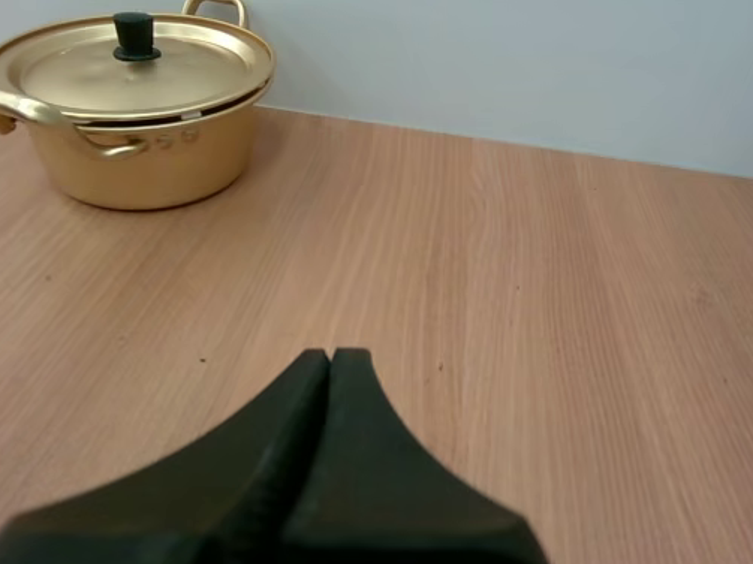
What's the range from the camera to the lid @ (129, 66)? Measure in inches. Depth: 13.9 in.
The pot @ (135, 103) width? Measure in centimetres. About 13.8 cm, judging by the image.
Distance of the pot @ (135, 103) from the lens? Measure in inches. Roughly 12.5 in from the viewpoint.
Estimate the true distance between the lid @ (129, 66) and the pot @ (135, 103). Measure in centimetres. My estimate is 5.0 cm.
